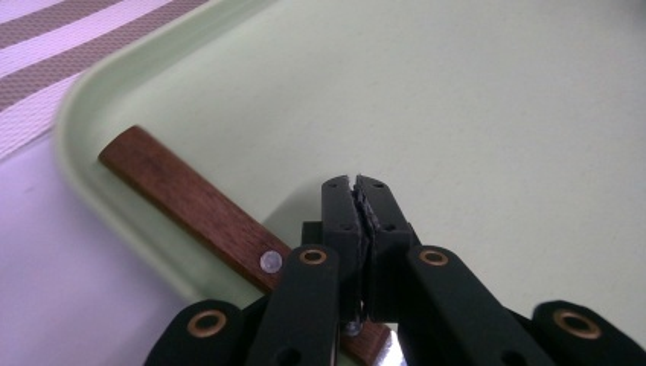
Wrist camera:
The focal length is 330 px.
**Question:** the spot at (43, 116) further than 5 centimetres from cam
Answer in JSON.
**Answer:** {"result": true}

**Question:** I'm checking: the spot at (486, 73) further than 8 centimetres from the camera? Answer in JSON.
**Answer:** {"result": true}

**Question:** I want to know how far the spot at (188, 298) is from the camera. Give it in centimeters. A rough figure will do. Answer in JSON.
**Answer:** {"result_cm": 9}

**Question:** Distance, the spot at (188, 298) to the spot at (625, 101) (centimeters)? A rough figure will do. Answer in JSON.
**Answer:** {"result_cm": 23}

